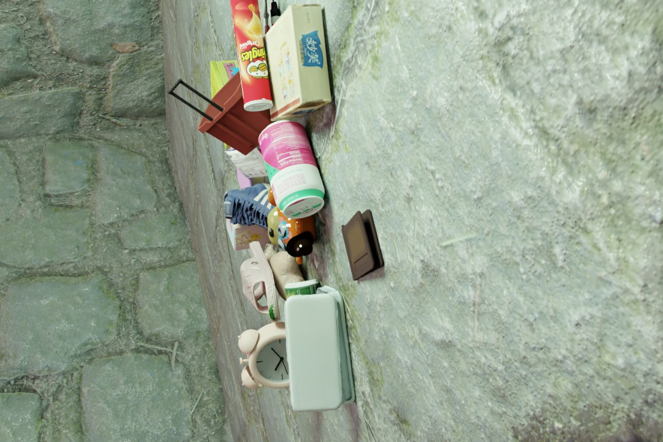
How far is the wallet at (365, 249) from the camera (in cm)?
85.5
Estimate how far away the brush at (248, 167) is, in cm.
147.8
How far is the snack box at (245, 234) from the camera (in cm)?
142.4
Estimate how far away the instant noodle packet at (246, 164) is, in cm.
130.6
